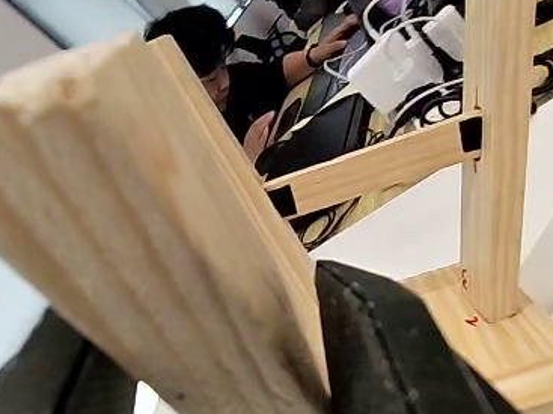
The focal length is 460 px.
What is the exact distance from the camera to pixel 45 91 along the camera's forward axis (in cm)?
5.1

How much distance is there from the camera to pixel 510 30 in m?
0.22

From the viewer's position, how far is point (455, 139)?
9.72 inches

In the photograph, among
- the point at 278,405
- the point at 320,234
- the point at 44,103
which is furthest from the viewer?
the point at 320,234

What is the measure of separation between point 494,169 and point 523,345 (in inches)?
4.00

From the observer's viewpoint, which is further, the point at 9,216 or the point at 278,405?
the point at 278,405

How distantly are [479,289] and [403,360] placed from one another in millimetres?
249

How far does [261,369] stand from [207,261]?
0.073ft

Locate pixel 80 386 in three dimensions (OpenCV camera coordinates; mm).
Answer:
(-26, 24, 57)

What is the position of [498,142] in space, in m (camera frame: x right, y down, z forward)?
(0.110, -0.031, 0.245)

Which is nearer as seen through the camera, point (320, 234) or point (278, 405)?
point (278, 405)

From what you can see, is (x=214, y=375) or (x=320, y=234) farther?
(x=320, y=234)

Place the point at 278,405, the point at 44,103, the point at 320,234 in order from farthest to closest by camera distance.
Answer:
the point at 320,234 > the point at 278,405 > the point at 44,103

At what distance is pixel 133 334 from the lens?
0.202 ft

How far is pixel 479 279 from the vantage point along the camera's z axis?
282 millimetres

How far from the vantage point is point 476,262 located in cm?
28.0

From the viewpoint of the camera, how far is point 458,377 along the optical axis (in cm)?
6.1

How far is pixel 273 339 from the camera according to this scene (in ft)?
0.23

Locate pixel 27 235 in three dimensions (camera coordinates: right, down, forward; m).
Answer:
(-0.031, 0.004, 0.055)

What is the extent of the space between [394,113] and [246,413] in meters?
0.60

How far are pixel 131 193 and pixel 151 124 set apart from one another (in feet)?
0.03

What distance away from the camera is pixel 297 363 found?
0.07 m
